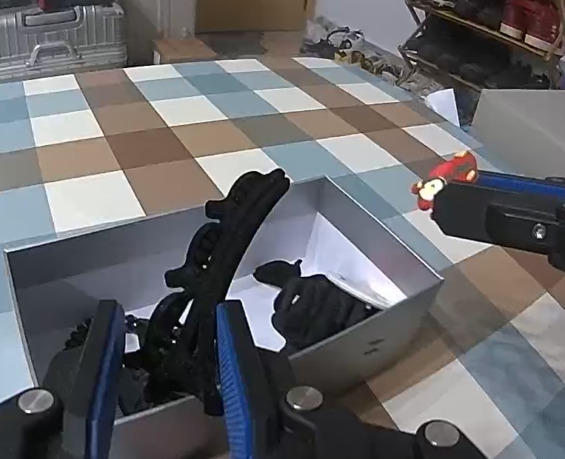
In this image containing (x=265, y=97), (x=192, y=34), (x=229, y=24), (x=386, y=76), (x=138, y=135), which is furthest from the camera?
(x=229, y=24)

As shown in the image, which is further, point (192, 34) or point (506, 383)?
point (192, 34)

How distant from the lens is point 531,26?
1219 mm

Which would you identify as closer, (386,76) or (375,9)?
(386,76)

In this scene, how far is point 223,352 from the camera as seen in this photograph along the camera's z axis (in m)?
0.10

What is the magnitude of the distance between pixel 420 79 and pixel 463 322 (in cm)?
163.6

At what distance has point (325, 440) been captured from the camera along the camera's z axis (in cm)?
7.3

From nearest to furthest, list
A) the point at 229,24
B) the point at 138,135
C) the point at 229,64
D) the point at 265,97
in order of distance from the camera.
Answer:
the point at 138,135
the point at 265,97
the point at 229,64
the point at 229,24

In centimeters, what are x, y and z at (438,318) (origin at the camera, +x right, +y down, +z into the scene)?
(10.4, 5.7, 28.2)

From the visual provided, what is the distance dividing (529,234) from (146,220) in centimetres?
16.4

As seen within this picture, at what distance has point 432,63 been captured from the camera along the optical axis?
159.0cm

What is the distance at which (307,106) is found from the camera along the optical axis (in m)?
0.51

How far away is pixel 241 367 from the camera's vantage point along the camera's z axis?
92 mm

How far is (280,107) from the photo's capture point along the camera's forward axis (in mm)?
496

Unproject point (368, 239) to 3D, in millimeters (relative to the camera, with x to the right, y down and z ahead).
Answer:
(48, 6, 249)

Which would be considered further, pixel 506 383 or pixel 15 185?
pixel 15 185

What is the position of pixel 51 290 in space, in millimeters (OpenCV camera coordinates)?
(-109, 31, 197)

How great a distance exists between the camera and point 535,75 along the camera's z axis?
4.579ft

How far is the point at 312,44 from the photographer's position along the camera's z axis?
6.698 ft

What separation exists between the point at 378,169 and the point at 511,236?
292mm

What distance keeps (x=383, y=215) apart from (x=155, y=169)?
0.19 meters

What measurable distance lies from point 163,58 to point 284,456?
144.5 centimetres

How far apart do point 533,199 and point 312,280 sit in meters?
0.12
